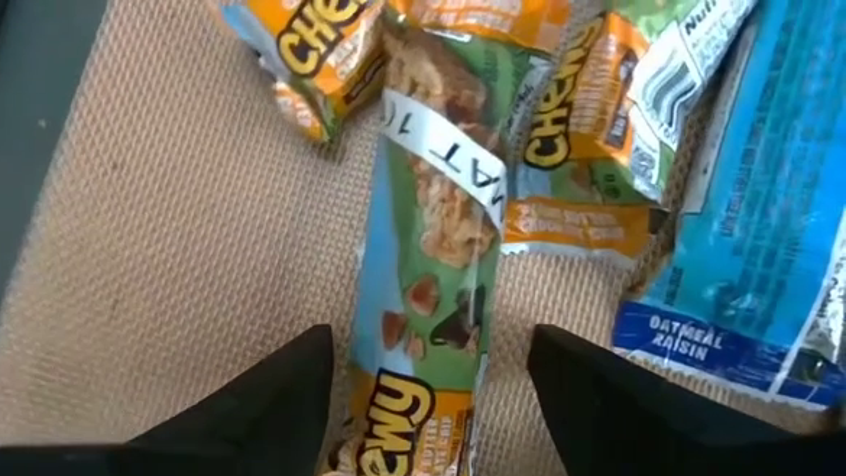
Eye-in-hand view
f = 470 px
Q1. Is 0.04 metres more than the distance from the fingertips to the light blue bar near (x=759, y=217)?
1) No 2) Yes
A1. 1) No

